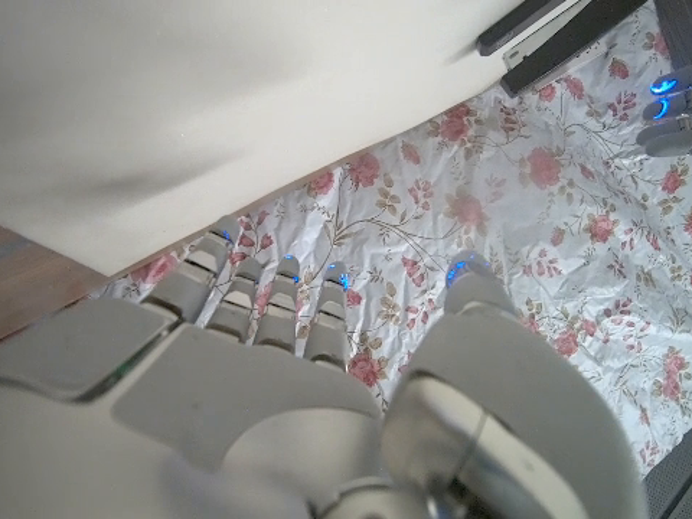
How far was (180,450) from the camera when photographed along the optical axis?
51 millimetres

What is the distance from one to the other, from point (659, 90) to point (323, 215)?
409 mm

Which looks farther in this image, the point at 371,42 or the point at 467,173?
the point at 467,173

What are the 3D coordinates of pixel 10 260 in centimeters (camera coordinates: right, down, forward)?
(-22.5, 0.0, 20.1)

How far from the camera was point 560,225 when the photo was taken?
27.01 inches

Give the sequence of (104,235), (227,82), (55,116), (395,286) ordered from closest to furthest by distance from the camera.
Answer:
(55,116) < (227,82) < (104,235) < (395,286)

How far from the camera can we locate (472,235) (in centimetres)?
62.8

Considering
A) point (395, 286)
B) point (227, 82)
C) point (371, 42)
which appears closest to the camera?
point (227, 82)

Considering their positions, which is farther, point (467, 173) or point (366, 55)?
point (467, 173)

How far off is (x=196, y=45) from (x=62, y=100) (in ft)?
0.17

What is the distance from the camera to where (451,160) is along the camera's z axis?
64.4 centimetres

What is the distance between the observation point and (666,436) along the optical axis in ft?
2.43

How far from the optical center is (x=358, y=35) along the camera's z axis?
0.597ft

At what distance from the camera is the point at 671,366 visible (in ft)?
2.46

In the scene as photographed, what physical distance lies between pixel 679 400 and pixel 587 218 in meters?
0.43

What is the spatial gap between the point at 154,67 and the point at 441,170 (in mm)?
580

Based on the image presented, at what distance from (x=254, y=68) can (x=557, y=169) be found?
74.5 centimetres

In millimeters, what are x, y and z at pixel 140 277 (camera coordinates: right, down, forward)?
(-303, 25, 454)

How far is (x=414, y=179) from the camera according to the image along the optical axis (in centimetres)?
61.6

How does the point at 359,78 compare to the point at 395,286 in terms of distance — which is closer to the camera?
the point at 359,78

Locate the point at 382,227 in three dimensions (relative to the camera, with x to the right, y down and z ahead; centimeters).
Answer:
(6.4, -5.3, 58.6)

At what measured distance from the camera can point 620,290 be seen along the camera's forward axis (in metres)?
0.72

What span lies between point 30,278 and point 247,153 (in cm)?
20.9
